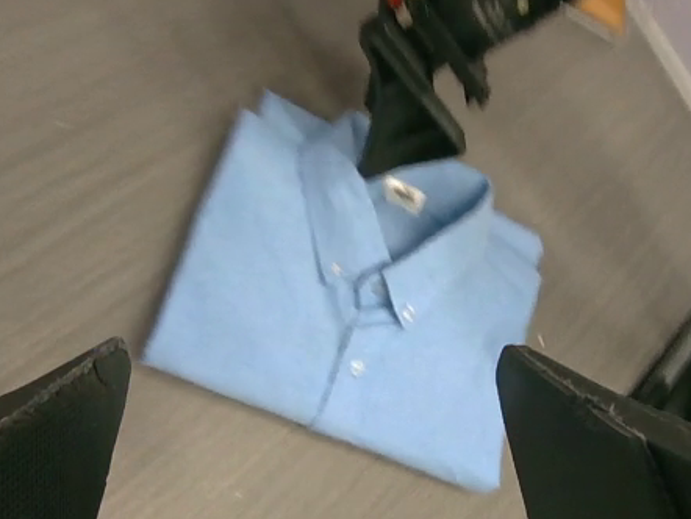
the surface at column 52, row 402/the surface at column 652, row 455 farther from lens:
The surface at column 52, row 402.
the surface at column 393, row 391 camera distance:
43.5 cm.
the surface at column 235, row 33 depth estimate:
47.2 cm.
the surface at column 329, row 329 depth value:
43.2 cm.
lens-to-surface at column 283, row 17 distance:
49.4 cm.
estimated depth of the surface at column 222, row 189:
42.5 cm.
